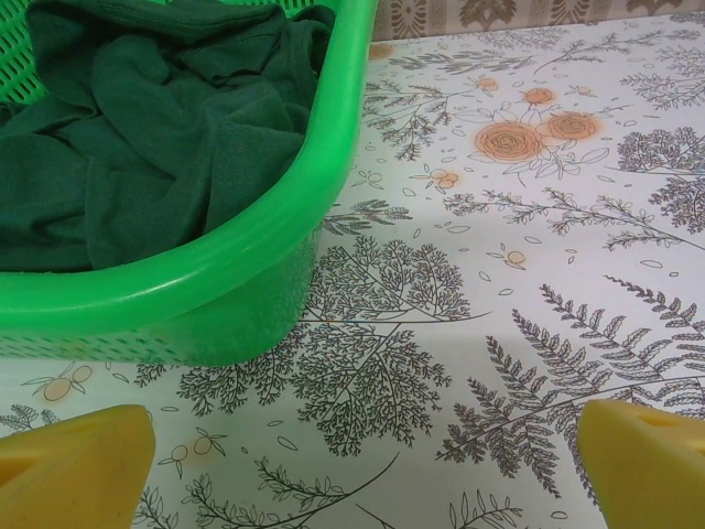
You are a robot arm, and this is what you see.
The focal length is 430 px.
Question: Depth to the point at 546,323, please. Answer in cm.
Answer: About 18.0 centimeters

Question: Report the depth value at the point at 485,66. Answer in cm.
Answer: About 32.1 centimeters

Question: Checking: how far is the point at 353,98 from my camera right now (cm)?
Answer: About 13.1 centimeters

Question: Estimate the camera's range to the point at 501,94. Answer in cm.
Answer: About 29.4 centimeters

Question: Along the camera's viewing axis, how much farther is the point at 359,31 than the point at 649,441 (cm)?
Answer: About 9.4 centimeters

Question: Tell me the distance between the camera and the point at 317,46. Answer in cm.
Answer: About 26.6 centimeters

